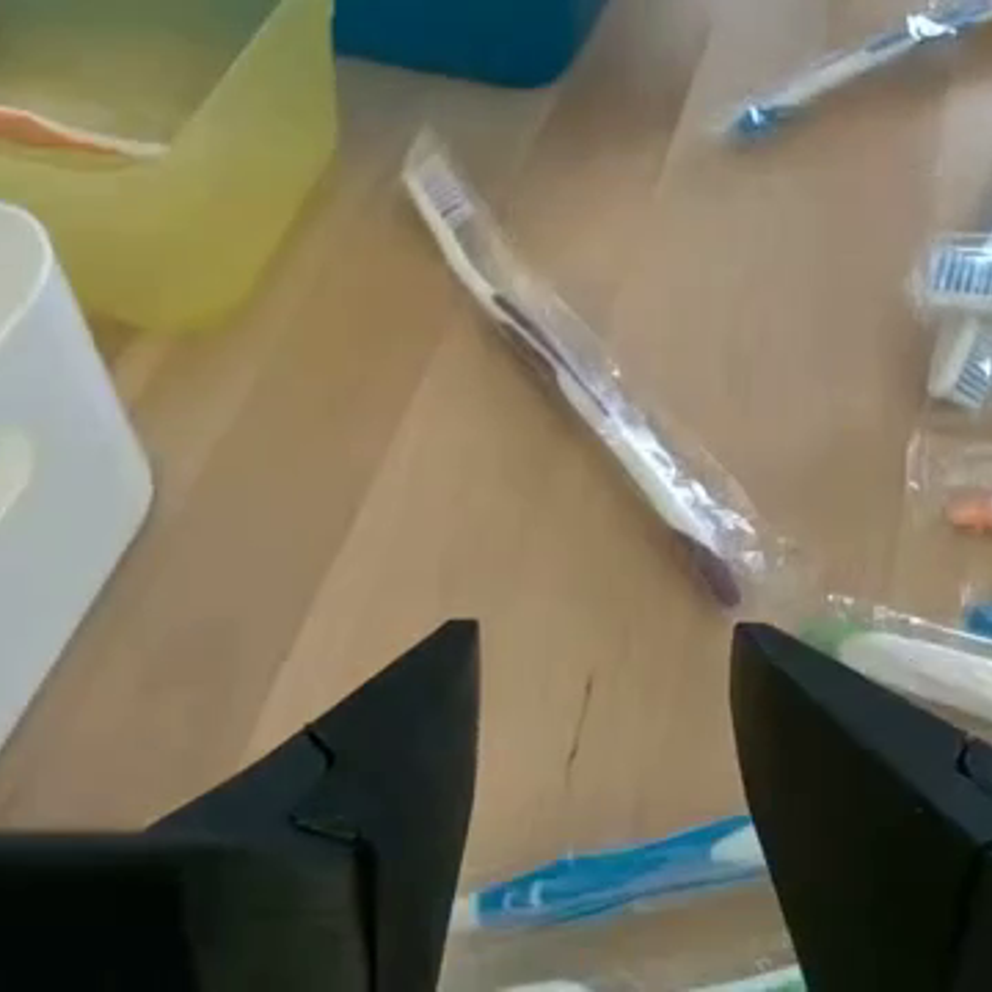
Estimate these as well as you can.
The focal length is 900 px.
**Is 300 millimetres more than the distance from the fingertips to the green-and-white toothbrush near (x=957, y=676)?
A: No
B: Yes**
B: Yes

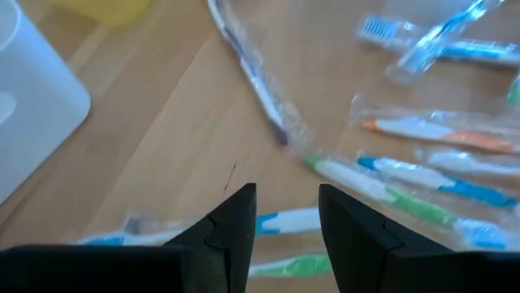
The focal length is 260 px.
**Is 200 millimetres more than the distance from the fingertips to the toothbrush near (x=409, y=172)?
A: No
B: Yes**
B: Yes

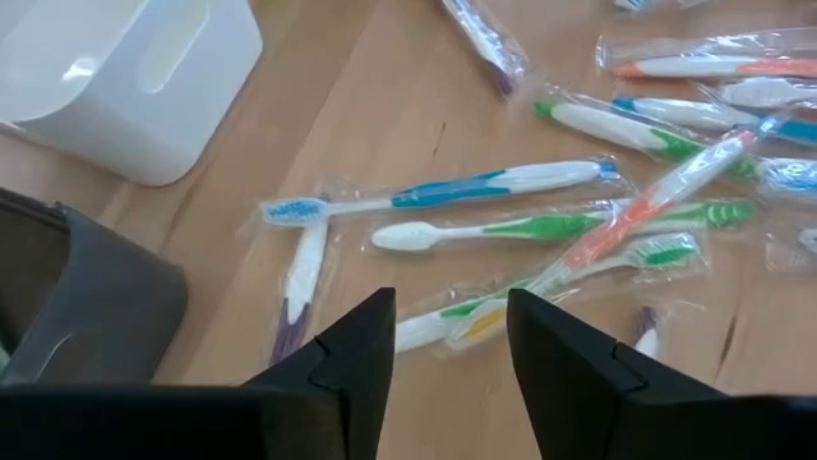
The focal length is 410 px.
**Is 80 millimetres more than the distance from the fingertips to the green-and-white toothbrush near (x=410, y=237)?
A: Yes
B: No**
B: No

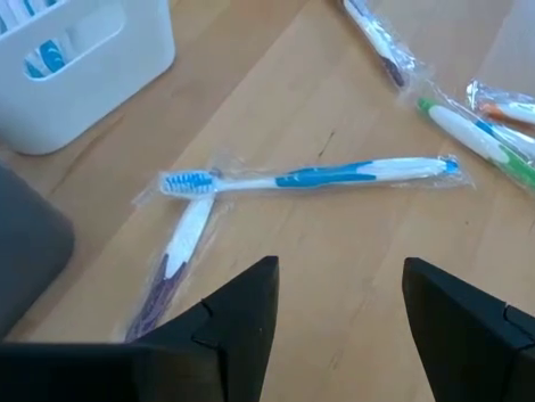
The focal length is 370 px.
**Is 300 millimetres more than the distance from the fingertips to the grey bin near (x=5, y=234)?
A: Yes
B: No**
A: Yes

